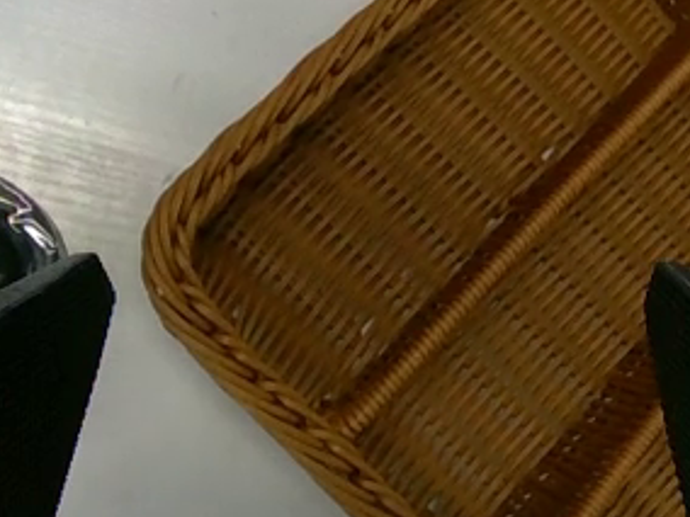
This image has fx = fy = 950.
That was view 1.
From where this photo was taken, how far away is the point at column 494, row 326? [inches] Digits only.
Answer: 15.7
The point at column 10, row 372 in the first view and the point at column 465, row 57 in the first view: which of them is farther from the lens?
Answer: point at column 465, row 57 in the first view
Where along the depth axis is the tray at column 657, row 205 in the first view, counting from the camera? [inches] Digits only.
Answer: 16.5
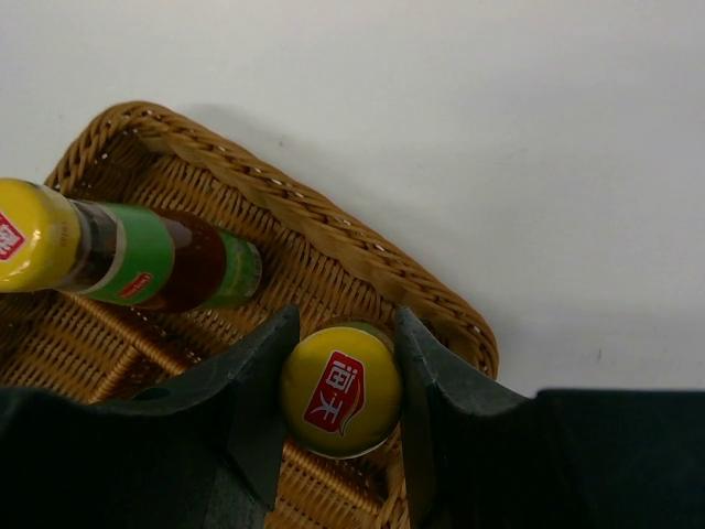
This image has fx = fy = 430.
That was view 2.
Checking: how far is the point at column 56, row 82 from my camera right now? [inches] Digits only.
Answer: 13.1
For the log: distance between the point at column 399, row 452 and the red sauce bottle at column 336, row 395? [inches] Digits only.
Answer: 8.1
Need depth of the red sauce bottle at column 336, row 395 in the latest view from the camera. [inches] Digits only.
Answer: 4.3
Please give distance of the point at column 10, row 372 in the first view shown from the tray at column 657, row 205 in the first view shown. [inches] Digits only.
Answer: 13.8
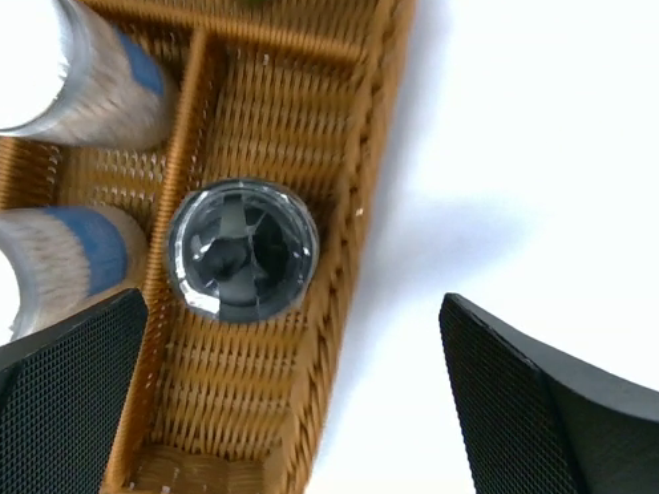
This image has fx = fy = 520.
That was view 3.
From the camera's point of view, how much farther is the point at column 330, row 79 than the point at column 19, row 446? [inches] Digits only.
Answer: 8.4
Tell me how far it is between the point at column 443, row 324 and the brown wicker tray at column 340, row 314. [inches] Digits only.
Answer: 4.7
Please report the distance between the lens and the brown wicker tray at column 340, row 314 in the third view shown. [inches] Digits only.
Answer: 10.6
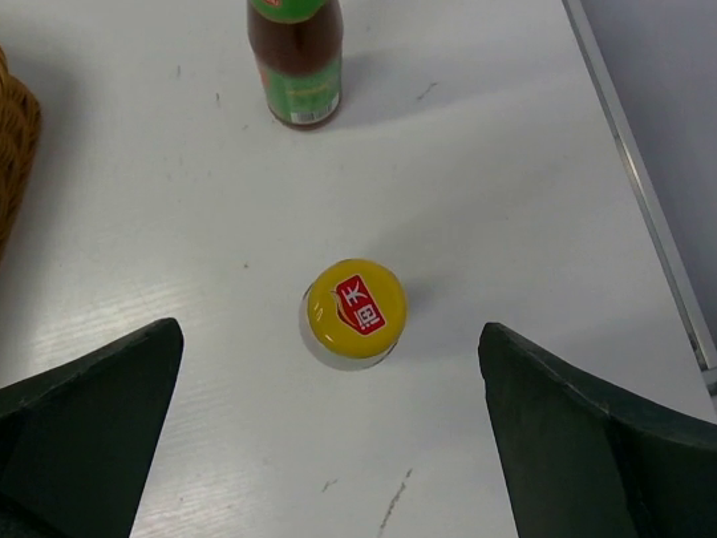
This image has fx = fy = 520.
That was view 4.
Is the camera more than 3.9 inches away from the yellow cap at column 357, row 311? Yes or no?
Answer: yes
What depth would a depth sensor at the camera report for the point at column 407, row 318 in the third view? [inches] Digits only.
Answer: 13.1
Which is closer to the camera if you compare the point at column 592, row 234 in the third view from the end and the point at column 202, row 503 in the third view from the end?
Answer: point at column 202, row 503 in the third view from the end
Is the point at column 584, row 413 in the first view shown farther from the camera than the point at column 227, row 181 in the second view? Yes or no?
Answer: yes
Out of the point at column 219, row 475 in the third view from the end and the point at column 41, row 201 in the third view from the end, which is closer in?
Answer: point at column 219, row 475 in the third view from the end
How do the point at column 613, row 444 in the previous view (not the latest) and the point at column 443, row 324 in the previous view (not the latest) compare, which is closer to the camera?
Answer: point at column 613, row 444 in the previous view (not the latest)
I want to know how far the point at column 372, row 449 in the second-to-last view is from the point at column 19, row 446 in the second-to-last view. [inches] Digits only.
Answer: 11.2
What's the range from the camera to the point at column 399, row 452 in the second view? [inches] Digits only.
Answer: 11.4
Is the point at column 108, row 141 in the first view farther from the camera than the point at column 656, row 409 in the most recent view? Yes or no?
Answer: yes
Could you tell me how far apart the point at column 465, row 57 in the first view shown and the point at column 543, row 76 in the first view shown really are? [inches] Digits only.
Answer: 1.5
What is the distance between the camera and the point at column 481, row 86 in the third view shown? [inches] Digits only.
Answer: 12.4
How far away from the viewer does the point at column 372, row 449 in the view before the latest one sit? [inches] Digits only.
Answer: 13.5
